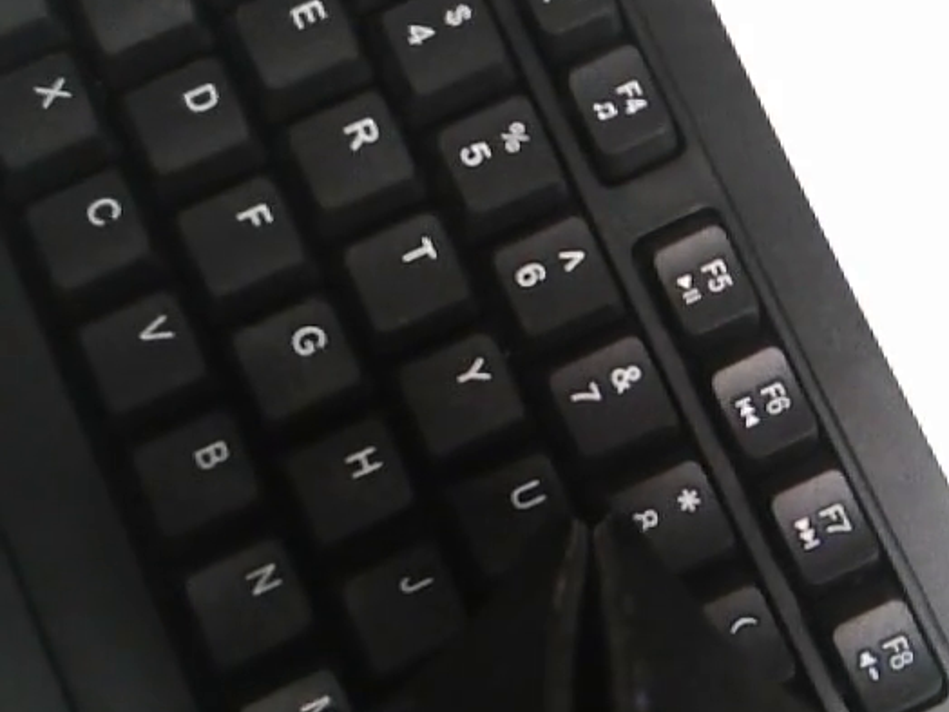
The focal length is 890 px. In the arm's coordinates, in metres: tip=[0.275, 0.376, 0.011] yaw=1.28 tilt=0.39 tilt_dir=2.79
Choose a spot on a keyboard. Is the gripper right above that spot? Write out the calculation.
Keyboard: pixel (292, 363)
Spot straight below the gripper: (588, 624)
Offset right in the image: about -0.042 m
Offset up in the image: about 0.035 m
Image right, in the arm's axes = (cos(yaw), sin(yaw)) = (cos(1.28), sin(1.28)) = (0.287, 0.958)
Image up, in the arm's axes = (-sin(yaw), cos(yaw)) = (-0.958, 0.287)
Move = offset right * image right + offset up * image up = -0.042 * (0.287, 0.958) + 0.035 * (-0.958, 0.287) = (-0.046, -0.030) m
Goal = tip + move = (0.275, 0.376) + (-0.046, -0.030) = (0.229, 0.346) m
Distance to move = sqrt((-0.046)^2 + (-0.030)^2) = 0.055 m
Lined up (within 0.02 m)? 0.055 >= 0.02, so no
